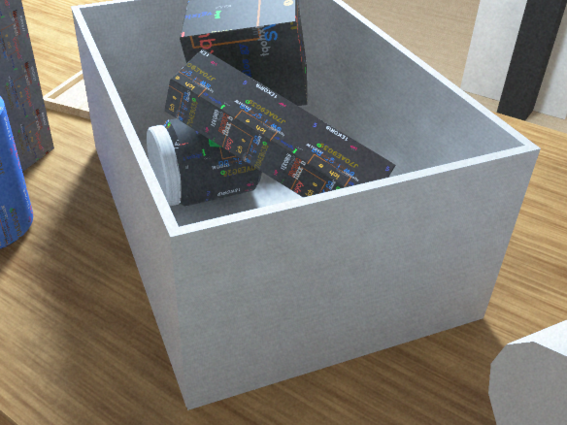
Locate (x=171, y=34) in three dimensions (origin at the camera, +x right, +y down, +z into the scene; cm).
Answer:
(-12.2, -19.3, 69.3)

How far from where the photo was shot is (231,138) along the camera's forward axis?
0.527 meters

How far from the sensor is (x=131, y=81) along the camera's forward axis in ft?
2.318

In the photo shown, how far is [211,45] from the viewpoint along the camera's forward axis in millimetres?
572

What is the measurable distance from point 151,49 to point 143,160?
1.002 ft

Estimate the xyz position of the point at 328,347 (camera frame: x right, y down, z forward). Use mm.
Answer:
(34, 103, 498)

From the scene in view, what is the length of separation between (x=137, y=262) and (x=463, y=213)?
0.287m

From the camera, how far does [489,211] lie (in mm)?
474

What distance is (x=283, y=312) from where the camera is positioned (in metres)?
0.451

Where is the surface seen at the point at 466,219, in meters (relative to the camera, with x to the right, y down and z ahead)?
(0.129, 0.005, 0.469)

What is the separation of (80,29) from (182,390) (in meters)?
0.351

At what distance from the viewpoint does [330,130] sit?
1.739ft

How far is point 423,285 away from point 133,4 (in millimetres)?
407

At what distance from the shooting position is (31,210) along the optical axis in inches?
24.69

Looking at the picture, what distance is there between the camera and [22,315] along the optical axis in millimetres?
539

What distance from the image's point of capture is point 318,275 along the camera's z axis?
0.442 m
